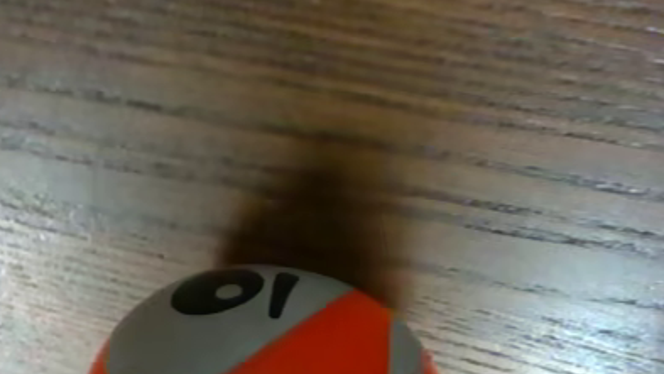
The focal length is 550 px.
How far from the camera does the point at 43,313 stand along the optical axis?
0.111m

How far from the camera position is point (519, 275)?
9.7 centimetres

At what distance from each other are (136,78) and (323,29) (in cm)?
3.2

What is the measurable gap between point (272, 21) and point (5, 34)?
45 mm

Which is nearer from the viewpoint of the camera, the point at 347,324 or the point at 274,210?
the point at 347,324

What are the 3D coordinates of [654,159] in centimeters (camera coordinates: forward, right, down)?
(8.7, 4.8, -0.4)

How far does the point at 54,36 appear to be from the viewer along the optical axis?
8.7 cm

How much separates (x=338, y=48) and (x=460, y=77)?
1.8 centimetres

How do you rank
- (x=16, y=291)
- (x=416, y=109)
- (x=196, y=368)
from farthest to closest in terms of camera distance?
1. (x=16, y=291)
2. (x=416, y=109)
3. (x=196, y=368)

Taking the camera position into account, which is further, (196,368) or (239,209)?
(239,209)

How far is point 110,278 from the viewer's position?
4.15 inches

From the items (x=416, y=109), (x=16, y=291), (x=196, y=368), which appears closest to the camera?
(x=196, y=368)

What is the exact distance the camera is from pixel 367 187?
9.3 cm

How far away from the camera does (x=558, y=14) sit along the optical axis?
0.081m

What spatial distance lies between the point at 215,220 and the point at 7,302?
0.054 metres

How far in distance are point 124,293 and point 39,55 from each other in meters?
0.048

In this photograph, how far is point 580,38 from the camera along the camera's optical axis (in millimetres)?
82

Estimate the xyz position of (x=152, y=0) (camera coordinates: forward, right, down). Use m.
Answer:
(0.084, -0.028, -0.028)

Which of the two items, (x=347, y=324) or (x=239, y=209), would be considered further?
(x=239, y=209)

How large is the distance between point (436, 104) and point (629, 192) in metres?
0.033

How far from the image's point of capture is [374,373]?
70 millimetres

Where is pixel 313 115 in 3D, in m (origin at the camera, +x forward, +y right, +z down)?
(0.088, -0.003, -0.011)

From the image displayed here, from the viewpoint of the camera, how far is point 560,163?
0.291 feet
